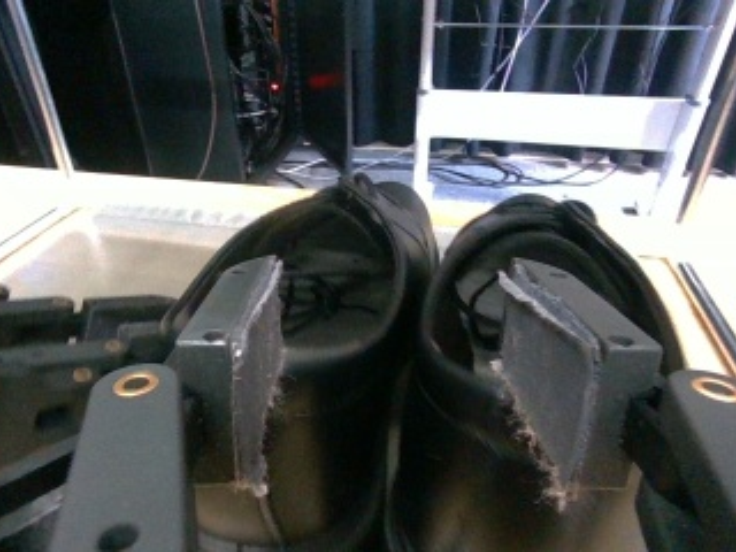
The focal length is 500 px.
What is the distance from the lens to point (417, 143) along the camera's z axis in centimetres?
169.6

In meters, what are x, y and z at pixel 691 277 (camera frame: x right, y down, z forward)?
(0.208, 0.001, 0.332)

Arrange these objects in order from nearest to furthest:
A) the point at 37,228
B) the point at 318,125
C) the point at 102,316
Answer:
the point at 102,316
the point at 37,228
the point at 318,125

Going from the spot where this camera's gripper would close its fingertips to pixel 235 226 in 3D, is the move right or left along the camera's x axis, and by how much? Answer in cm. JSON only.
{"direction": "left", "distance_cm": 10.8}

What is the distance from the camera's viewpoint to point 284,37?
1940 mm

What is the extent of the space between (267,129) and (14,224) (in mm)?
1671

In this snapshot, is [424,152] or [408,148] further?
[408,148]

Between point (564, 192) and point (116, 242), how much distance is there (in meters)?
1.728

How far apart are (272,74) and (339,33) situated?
438 mm

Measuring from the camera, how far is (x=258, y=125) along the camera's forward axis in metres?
1.913

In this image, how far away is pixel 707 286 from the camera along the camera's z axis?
327 millimetres

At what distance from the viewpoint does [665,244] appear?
367 mm

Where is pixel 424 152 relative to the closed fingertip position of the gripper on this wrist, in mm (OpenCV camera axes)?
(185, -424, 1595)

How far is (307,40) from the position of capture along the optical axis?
73.95 inches

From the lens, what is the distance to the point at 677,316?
0.298 meters

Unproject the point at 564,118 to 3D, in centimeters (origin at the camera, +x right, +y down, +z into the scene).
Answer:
(62.8, -50.6, 163.3)

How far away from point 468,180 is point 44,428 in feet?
6.223

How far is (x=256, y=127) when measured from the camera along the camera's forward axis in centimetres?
190.1

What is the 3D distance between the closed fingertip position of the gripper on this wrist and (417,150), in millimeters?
1657

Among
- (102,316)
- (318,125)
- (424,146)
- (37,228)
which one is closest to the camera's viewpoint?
(102,316)

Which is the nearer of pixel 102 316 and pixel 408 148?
pixel 102 316

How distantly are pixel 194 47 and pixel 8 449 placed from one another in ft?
5.306

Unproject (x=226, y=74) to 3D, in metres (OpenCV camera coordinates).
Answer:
(-0.437, -0.620, 1.512)

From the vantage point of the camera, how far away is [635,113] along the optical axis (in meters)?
1.584

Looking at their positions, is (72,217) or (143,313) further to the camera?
(72,217)

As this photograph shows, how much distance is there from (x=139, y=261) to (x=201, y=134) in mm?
1417
